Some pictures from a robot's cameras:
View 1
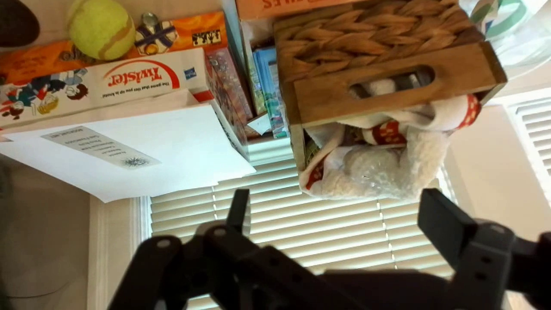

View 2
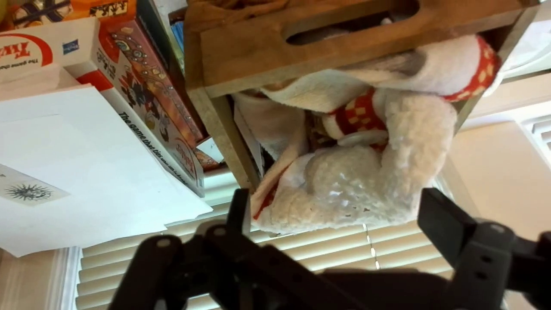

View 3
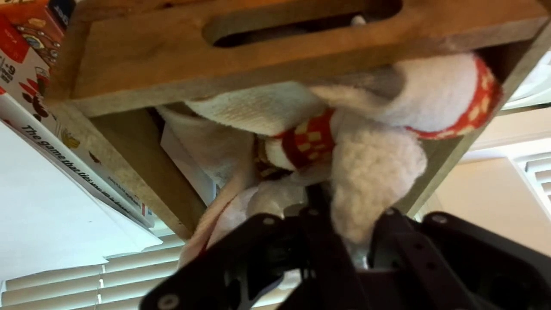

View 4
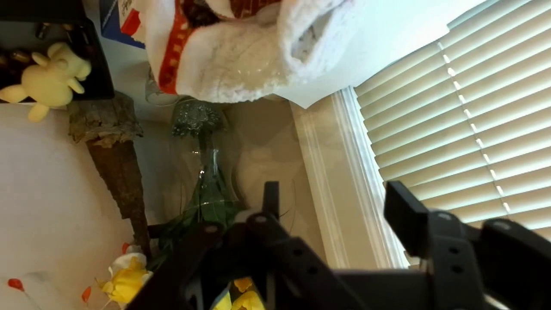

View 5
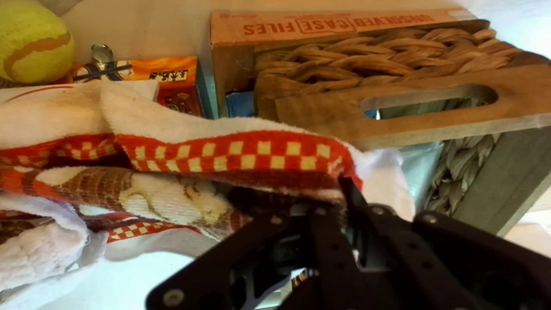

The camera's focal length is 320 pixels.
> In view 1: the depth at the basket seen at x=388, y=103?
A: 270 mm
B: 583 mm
A
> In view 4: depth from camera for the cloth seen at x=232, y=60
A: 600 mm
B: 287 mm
B
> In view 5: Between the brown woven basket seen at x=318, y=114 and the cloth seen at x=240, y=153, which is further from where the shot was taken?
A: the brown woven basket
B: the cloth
A
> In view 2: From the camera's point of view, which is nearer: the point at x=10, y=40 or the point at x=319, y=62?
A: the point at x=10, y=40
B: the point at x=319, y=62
B
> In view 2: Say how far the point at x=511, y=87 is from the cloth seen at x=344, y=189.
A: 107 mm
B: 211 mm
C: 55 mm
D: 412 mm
D
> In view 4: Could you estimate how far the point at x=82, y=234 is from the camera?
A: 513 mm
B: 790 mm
A
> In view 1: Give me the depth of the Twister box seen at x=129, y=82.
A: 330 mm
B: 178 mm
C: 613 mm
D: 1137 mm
A
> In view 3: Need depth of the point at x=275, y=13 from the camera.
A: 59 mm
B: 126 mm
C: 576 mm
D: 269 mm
B
